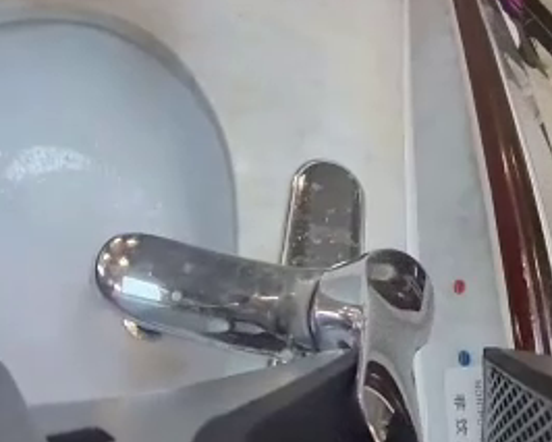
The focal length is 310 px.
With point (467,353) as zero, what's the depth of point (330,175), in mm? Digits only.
86
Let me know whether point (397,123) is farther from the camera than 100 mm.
yes
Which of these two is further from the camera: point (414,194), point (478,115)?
point (414,194)
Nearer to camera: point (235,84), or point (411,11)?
point (235,84)
